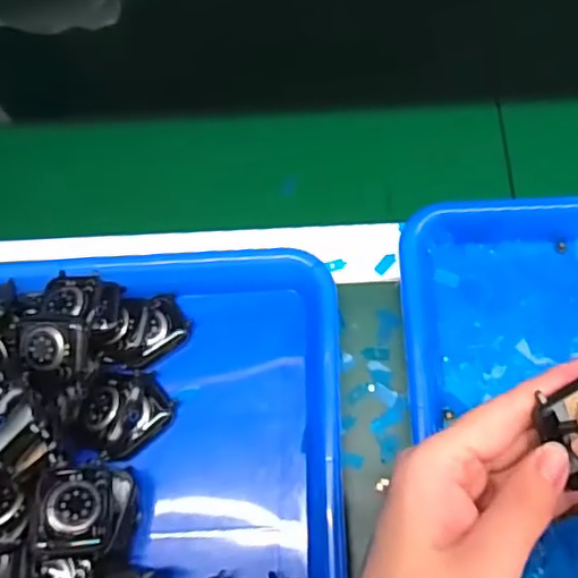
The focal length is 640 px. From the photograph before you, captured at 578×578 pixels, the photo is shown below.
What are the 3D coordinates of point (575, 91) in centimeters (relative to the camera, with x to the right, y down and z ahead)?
(45.3, -31.4, 94.0)

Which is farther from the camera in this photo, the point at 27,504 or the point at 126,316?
the point at 126,316

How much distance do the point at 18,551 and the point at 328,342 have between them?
0.604 feet

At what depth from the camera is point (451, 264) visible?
39.6 cm

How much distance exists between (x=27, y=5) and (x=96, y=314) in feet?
1.78

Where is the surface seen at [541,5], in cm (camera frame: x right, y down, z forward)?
(38.5, -43.4, 90.1)

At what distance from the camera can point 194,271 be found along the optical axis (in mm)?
413

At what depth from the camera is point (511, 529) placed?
23.6 cm

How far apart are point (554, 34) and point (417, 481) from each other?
0.90 meters

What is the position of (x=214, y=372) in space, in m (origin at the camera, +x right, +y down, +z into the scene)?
(-0.043, 0.048, 0.399)

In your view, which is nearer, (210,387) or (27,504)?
(27,504)

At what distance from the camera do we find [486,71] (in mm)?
987

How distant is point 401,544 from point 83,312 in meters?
0.23

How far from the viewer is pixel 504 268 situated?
39.3 cm

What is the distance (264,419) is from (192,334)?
7.0cm

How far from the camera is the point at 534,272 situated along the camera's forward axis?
1.275ft

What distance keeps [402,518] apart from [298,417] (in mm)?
145

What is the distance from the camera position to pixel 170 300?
40.7 cm

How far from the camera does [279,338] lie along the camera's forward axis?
39.7cm

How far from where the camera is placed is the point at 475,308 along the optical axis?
1.264ft
